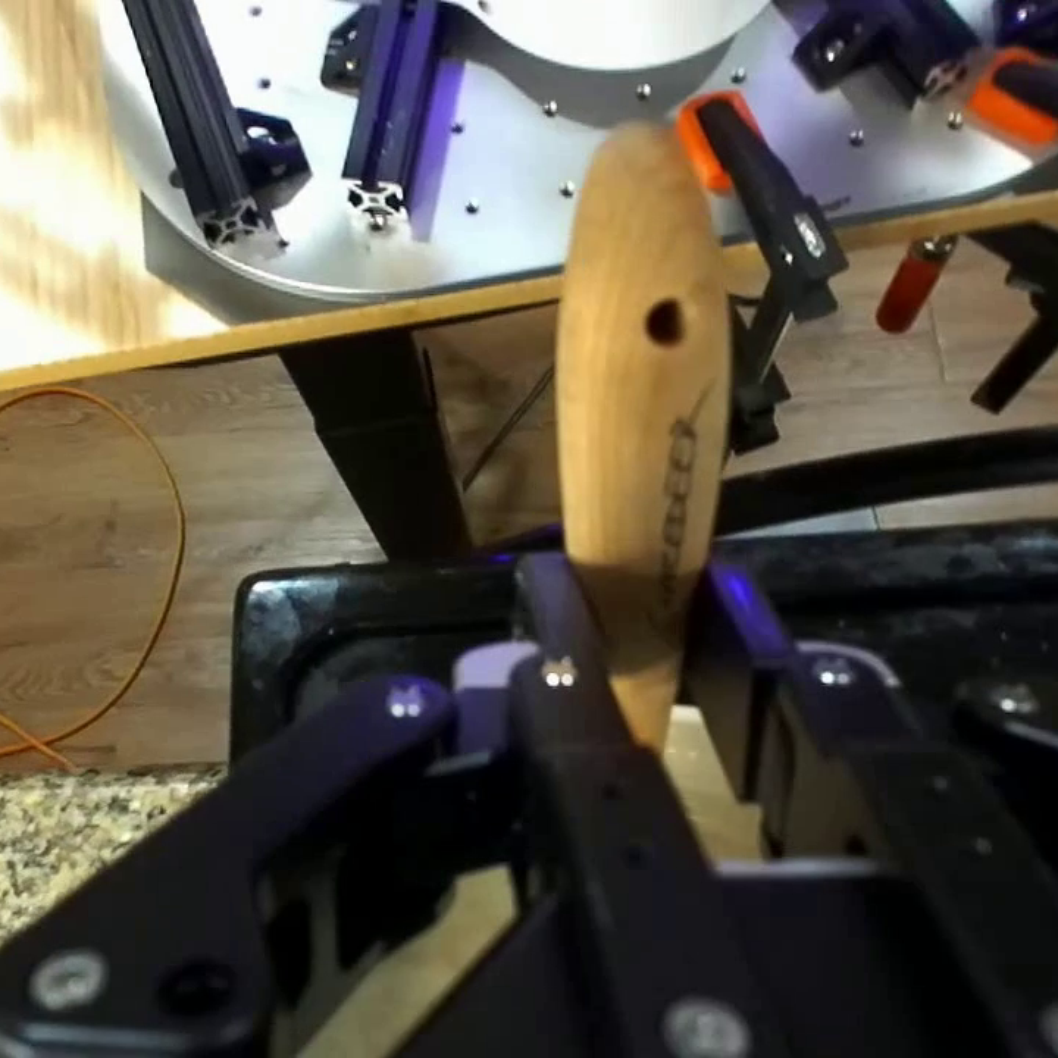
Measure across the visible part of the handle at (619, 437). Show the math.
Actual size: about 2.4 cm
Endpoints: (558, 436), (727, 440)
Size in the image = sqrt((727 - 558)^2 + (440 - 436)^2) = 169 px
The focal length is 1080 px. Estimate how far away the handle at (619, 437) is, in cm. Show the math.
Distance from the camera = focal length * actual size / size in the image = 1080 * 2.4 / 169 = 15.3 cm
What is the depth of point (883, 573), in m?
0.366
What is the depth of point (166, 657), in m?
1.350
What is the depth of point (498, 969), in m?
0.086
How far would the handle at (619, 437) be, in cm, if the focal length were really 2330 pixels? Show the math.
Distance from the camera = focal length * actual size / size in the image = 2330 * 2.4 / 169 = 33.1 cm
